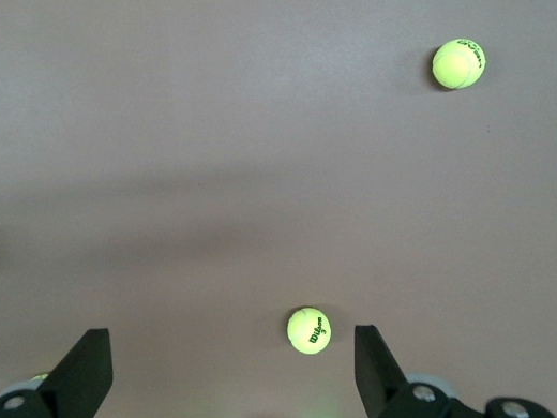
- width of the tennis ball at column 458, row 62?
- 6.7 centimeters
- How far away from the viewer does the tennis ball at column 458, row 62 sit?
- 56.1 centimeters
